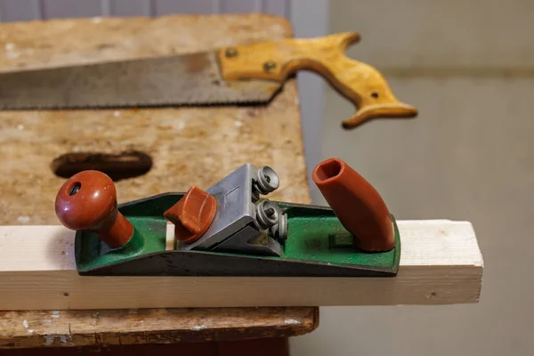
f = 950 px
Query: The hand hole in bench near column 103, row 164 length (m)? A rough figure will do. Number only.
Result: 0.09
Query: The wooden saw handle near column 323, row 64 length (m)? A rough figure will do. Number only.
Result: 0.19
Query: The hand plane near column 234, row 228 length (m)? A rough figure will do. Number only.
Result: 0.24
